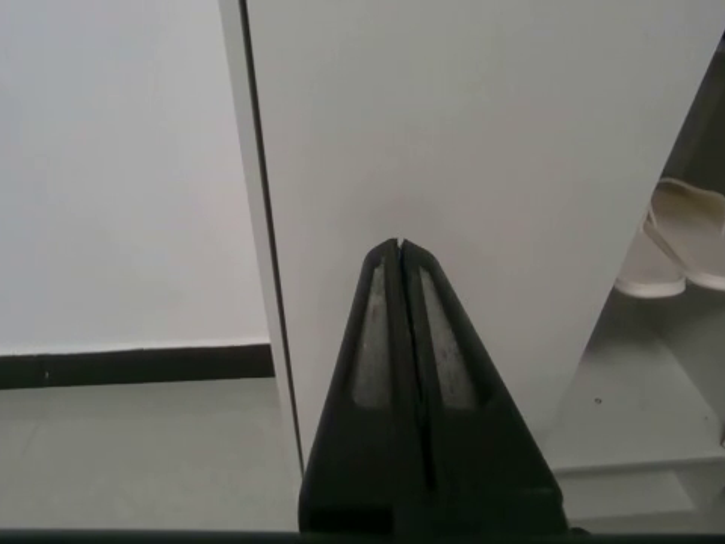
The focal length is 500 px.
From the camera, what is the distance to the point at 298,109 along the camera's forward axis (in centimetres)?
22.4

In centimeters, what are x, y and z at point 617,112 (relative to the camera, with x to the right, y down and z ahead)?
(12.5, -7.8, 24.4)

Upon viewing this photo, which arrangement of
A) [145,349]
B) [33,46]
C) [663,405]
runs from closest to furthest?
[33,46], [663,405], [145,349]

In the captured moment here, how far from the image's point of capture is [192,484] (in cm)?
60.4

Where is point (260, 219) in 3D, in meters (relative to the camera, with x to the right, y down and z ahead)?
(-0.052, -0.027, 0.253)

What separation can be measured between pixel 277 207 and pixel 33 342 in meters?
0.580

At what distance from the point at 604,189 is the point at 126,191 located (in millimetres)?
471

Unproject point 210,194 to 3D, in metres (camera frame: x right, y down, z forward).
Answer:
(-0.167, -0.085, 0.544)

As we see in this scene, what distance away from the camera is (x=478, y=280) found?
30.3 centimetres

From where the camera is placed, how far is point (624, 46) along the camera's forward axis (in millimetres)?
224

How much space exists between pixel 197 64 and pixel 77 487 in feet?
1.701

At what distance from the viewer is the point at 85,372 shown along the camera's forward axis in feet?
2.250

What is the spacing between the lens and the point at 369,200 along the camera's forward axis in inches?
10.17

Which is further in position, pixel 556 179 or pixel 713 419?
pixel 713 419

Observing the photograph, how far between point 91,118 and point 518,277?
1.419 ft

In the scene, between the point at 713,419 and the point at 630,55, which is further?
the point at 713,419

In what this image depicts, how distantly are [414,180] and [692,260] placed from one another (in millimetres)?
288

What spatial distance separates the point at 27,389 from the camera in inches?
27.45

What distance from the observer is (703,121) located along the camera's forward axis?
53.5cm

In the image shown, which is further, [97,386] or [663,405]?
[97,386]

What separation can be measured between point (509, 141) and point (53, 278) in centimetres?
57.5

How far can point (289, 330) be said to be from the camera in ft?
1.002

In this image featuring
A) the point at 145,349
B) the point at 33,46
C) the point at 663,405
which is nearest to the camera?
the point at 33,46
